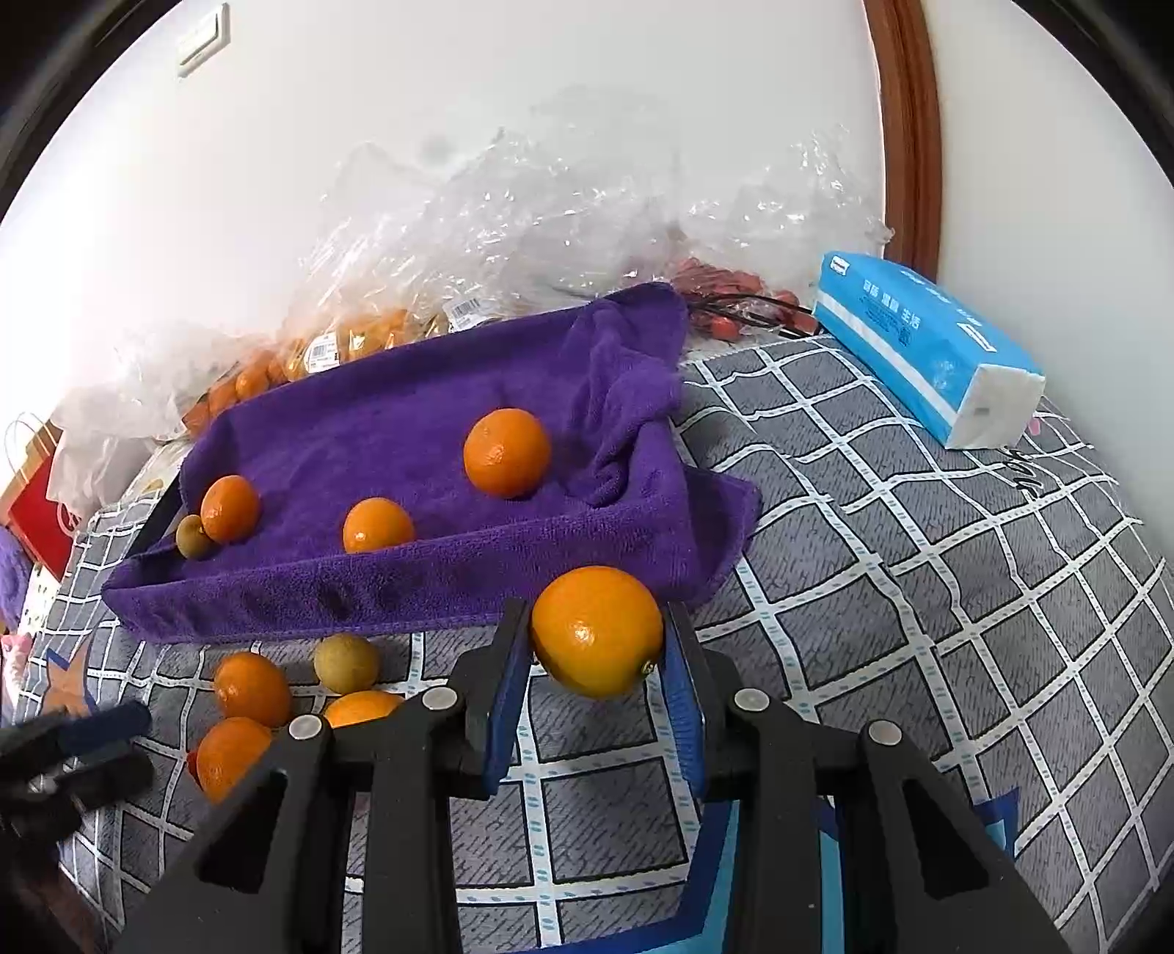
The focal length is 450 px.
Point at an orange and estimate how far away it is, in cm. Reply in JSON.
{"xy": [596, 627], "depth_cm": 10.0}
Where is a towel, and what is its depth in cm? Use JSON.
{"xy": [381, 425], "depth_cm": 27.6}
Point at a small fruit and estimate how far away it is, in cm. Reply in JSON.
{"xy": [344, 660], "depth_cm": 13.4}
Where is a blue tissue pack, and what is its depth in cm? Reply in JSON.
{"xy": [963, 379], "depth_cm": 15.9}
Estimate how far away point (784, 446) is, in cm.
21.4
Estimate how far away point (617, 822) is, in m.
0.103
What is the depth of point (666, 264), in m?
0.314
